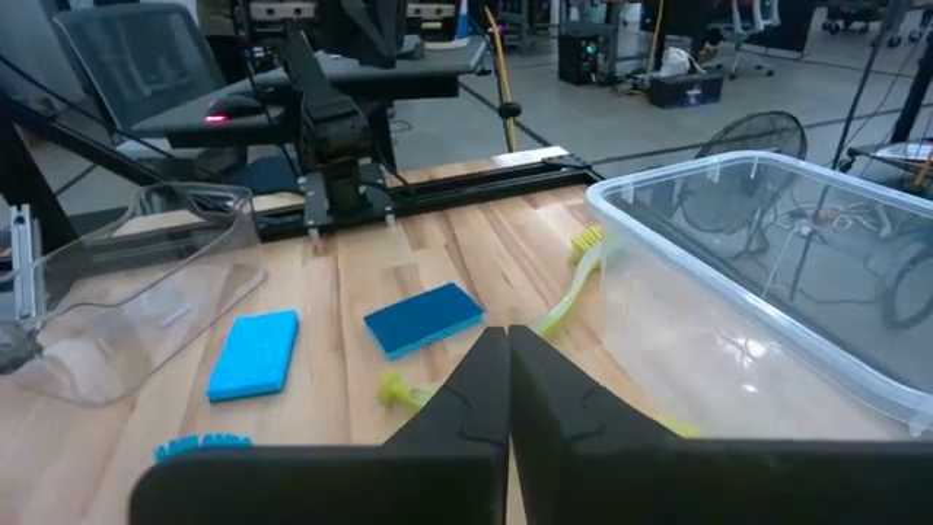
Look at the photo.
how long is the dark blue sponge near column 426, row 318 actually, not in the image
Round it.
~10 cm
At what distance from the camera does the dark blue sponge near column 426, row 318 appear? Round it.
~47 cm
